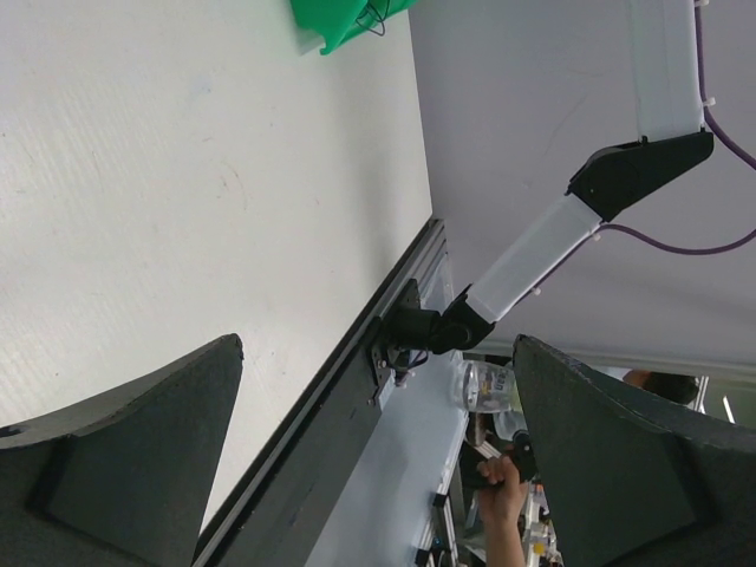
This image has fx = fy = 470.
Q: lateral offset of the green divided tray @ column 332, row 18 from the end effector's fingertips.
Just about 4.4 centimetres to the left.
How far in front of the end effector tip, along its axis, is the green divided tray?
38.1 centimetres forward.
